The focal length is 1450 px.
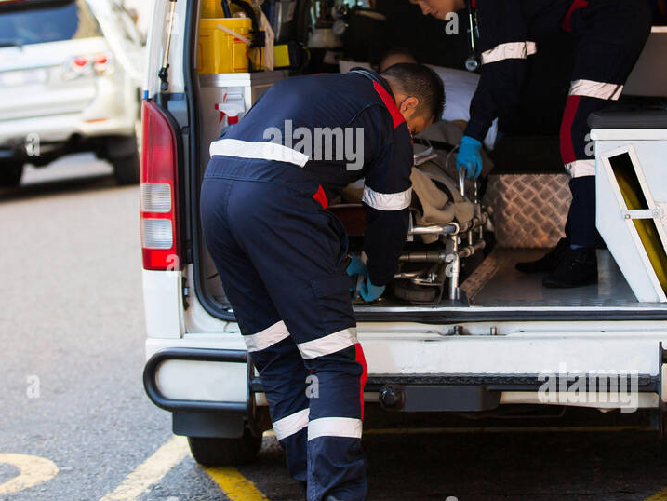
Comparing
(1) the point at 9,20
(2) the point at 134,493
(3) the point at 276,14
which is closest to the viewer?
(2) the point at 134,493

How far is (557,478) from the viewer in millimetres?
5207

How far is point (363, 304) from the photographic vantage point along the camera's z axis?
193 inches

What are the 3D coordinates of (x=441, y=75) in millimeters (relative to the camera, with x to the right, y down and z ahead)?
(500, -808, 6698)

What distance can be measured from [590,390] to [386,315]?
68cm

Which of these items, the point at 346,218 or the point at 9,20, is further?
the point at 9,20

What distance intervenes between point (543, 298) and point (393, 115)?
1.07m

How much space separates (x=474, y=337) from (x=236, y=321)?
777 millimetres

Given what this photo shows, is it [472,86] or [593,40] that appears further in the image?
[472,86]

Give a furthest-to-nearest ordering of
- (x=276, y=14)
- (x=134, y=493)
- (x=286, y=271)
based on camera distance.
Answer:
(x=276, y=14) → (x=134, y=493) → (x=286, y=271)

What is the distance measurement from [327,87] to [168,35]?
749 mm

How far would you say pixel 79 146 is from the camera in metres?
14.7

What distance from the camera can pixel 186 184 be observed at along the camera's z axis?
15.9 ft

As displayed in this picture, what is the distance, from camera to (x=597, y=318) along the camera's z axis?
4.54m

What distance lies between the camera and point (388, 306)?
4.85 meters

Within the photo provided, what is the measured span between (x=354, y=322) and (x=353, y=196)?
3.94 feet

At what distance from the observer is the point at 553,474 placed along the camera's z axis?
17.2ft

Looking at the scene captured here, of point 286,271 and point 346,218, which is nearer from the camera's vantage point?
point 286,271

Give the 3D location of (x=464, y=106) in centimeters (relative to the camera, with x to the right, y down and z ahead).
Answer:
(59, -65, 651)

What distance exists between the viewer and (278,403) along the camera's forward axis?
15.0ft

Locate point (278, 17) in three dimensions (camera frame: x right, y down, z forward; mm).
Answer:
(-239, -1017, 6292)

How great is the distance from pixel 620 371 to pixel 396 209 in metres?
0.85

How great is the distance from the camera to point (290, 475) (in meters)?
4.63
